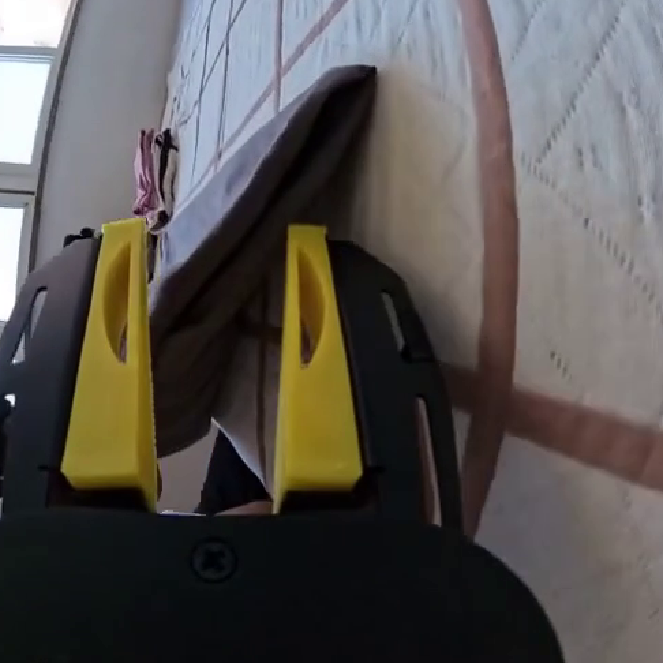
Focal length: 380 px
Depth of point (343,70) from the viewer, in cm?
13.4 cm, roughly.
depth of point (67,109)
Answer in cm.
It's 110.6 cm away.
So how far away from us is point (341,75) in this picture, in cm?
Its depth is about 13.2 cm.
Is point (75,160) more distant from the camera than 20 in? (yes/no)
yes
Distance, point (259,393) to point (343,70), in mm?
approx 180 mm
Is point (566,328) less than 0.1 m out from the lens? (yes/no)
yes
